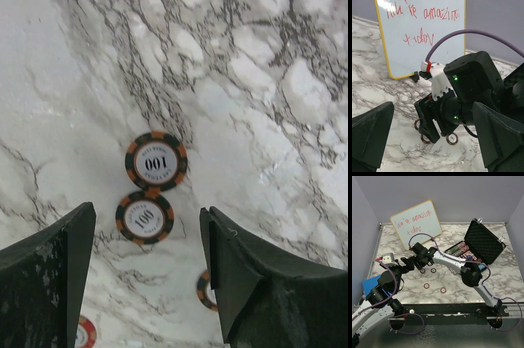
What distance lies between the red-edged chip at [86, 334] and the tips of the gripper? Roughly is fine.
The red-edged chip at [86, 334] is 14 cm away.
